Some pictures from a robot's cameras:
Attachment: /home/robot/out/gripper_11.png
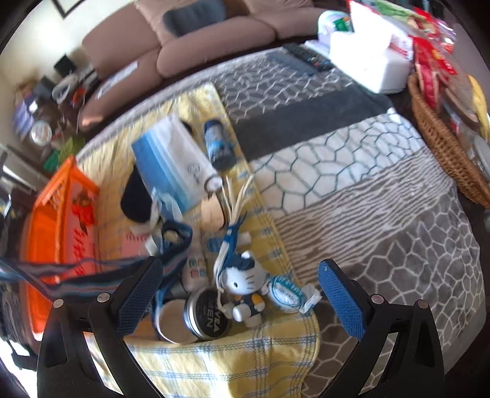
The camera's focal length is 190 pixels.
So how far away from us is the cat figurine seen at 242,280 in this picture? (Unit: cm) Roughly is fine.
16 centimetres from the camera.
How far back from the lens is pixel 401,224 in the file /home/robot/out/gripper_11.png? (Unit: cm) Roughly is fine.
I'd say 17 centimetres.
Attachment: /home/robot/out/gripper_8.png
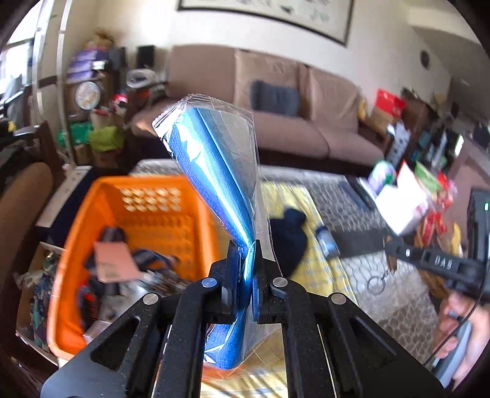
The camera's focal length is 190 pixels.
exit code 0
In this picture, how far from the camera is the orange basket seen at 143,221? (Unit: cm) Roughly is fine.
Estimated at 36 centimetres.
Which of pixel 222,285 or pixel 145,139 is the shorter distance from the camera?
The nearer one is pixel 222,285.
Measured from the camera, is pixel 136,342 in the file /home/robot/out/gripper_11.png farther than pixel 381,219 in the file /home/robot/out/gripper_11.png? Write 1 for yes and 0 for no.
0
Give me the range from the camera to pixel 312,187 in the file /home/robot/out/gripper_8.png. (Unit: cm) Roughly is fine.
I'd say 61 centimetres.
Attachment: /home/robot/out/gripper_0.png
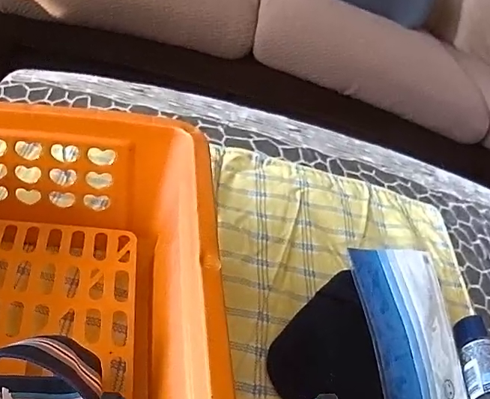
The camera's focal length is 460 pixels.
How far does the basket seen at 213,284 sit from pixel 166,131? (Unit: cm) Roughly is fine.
It comes to 13 centimetres.
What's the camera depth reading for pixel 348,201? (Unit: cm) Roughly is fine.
48 centimetres.
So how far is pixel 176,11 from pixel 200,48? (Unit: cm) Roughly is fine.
Best guess: 10 centimetres.
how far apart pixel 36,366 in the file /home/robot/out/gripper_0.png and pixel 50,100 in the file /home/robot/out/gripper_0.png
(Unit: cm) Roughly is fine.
~34 centimetres
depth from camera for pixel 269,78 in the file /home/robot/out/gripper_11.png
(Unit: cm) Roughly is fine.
About 35 centimetres.
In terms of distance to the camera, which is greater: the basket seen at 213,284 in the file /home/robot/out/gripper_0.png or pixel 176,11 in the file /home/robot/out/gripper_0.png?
Pixel 176,11 in the file /home/robot/out/gripper_0.png, I'd say.
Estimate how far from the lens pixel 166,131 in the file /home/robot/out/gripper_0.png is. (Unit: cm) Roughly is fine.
I'd estimate 31 centimetres.
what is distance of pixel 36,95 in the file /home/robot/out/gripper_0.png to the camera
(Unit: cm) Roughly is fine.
The camera is 49 centimetres from pixel 36,95 in the file /home/robot/out/gripper_0.png.
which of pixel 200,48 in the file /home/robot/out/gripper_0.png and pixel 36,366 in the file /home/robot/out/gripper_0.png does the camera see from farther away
It's pixel 200,48 in the file /home/robot/out/gripper_0.png.
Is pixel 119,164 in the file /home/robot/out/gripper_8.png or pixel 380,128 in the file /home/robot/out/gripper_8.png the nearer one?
Pixel 119,164 in the file /home/robot/out/gripper_8.png is closer to the camera.
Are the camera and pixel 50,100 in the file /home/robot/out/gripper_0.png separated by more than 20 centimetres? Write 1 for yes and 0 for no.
1
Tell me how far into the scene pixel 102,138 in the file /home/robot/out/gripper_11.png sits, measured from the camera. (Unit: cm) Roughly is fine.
I'd say 45 centimetres.
